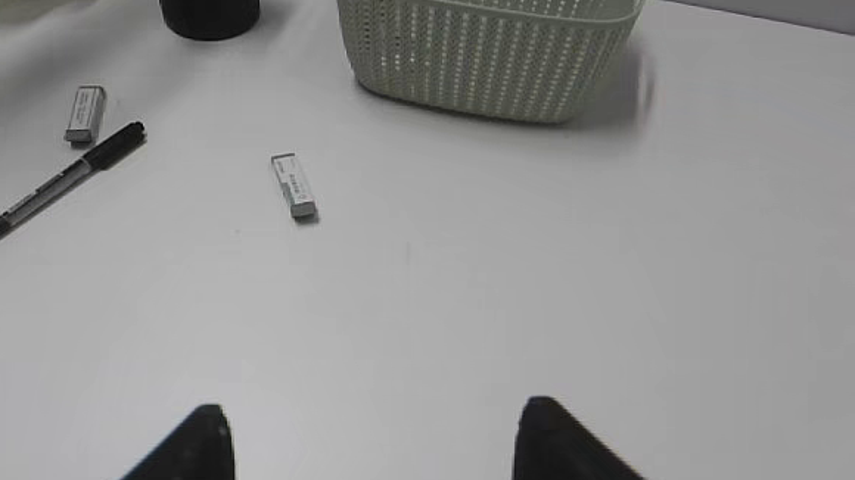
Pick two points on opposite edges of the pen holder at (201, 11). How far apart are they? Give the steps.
Real size ≈ 7.3 cm
Edges: (162, 11), (258, 11)
Apparent size = 258 - 162 = 96 px
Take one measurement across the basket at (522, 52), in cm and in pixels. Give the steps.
Real size ≈ 18.1 cm
Edges: (347, 52), (616, 52)
Apparent size = 616 - 347 = 269 px
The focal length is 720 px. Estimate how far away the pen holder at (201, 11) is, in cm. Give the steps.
Distance = focal length × real size / apparent size = 720 × 7.3 / 96 = 54.8 cm
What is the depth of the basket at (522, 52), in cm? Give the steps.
Distance = focal length × real size / apparent size = 720 × 18.1 / 269 = 48.4 cm
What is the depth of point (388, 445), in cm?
36.7
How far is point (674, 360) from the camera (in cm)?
40.5
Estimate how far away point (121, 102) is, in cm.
51.7
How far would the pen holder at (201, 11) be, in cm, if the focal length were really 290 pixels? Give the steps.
Distance = focal length × real size / apparent size = 290 × 7.3 / 96 = 22.1 cm
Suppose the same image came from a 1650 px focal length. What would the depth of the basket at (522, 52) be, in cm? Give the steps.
Distance = focal length × real size / apparent size = 1650 × 18.1 / 269 = 111.0 cm
